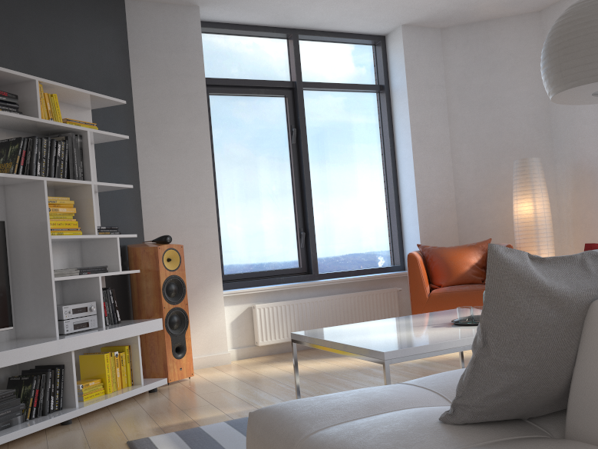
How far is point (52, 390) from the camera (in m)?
3.942
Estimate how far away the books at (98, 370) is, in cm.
442.2
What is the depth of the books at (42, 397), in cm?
389.3
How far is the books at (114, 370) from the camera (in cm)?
448.5
